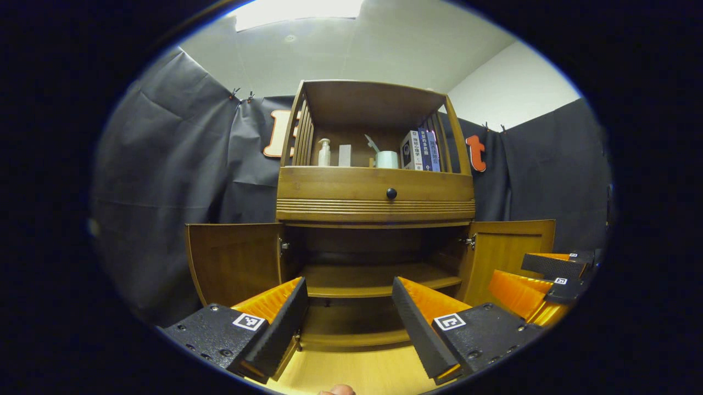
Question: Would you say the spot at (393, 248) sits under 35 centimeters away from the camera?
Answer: nope

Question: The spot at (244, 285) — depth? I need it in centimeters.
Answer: approximately 22.1 centimeters

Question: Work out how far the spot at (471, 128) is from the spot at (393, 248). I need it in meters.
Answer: approximately 0.907 meters

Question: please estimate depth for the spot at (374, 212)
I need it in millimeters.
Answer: approximately 388 millimeters

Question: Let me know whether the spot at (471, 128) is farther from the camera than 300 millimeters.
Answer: yep

